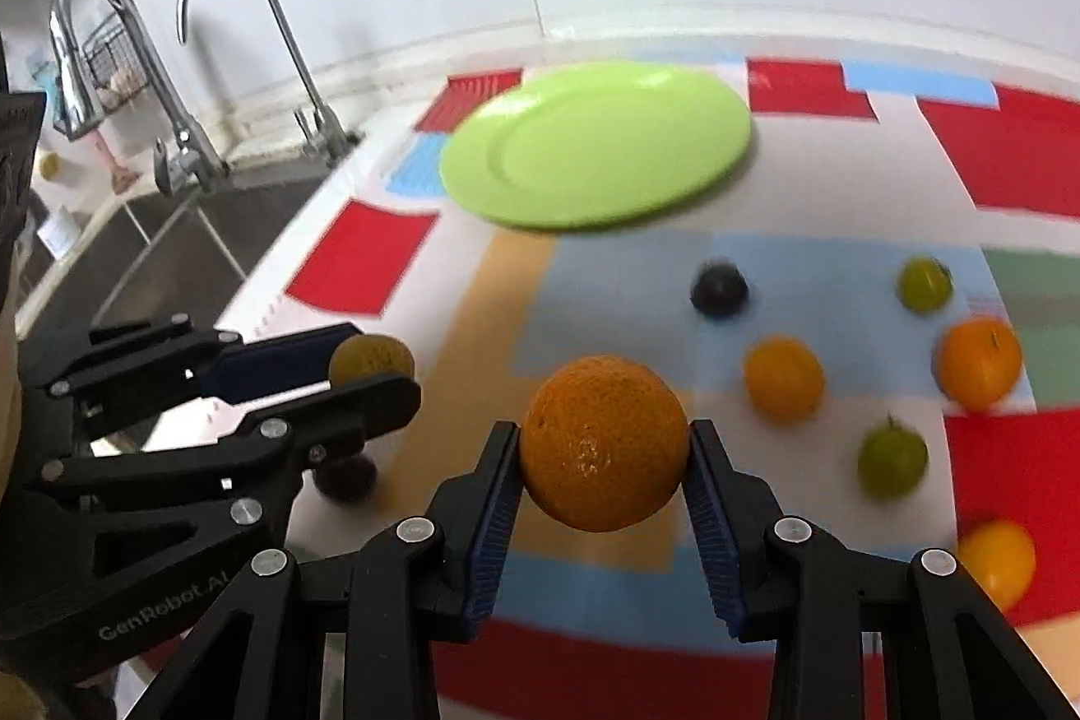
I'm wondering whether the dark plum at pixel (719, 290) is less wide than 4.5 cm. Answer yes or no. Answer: yes
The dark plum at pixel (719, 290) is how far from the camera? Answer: 21.8 cm
